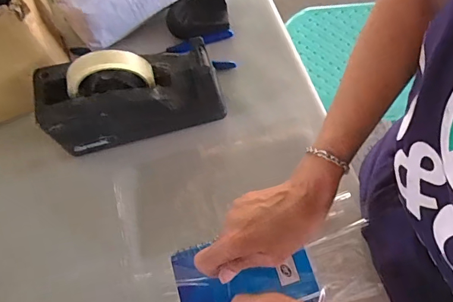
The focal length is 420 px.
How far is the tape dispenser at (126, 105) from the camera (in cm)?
49.8
